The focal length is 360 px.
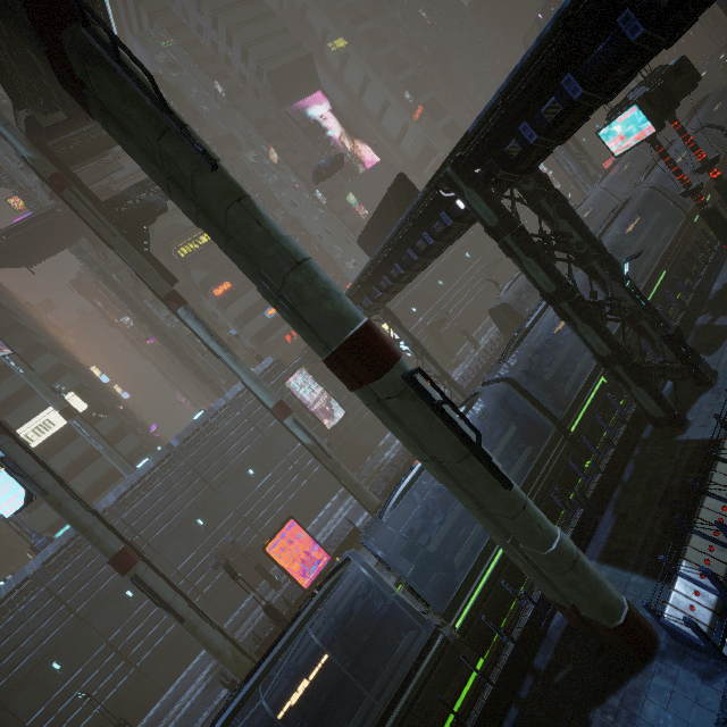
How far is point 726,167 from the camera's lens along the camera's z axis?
23781 millimetres

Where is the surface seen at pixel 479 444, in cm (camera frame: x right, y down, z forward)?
(240, 167, 748)

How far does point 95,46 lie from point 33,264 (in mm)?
43356

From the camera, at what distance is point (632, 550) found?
1066 cm

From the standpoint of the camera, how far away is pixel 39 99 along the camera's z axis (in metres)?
18.1

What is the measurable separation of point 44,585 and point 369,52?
93405mm

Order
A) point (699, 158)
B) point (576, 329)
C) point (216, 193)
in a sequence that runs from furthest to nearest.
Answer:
point (699, 158), point (576, 329), point (216, 193)

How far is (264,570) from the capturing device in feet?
88.2

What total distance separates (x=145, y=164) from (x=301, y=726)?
49.2ft

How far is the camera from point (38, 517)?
3572 cm

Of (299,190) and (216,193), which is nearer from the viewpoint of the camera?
(216,193)

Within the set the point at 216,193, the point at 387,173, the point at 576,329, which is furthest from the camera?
the point at 387,173

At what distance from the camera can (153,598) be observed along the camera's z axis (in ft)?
58.2

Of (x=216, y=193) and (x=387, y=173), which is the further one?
(x=387, y=173)

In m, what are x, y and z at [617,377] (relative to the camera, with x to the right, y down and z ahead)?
(9.13, 0.51, 13.07)

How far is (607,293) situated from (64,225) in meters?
47.7

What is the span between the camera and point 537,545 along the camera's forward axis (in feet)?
26.9

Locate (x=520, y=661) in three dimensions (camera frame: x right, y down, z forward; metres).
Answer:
(4.41, 8.36, 10.19)

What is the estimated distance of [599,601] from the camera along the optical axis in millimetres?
8289

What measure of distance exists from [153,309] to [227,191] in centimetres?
4122

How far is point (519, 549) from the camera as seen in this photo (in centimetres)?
930

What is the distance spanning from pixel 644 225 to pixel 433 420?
20622 mm

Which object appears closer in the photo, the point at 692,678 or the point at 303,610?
the point at 692,678
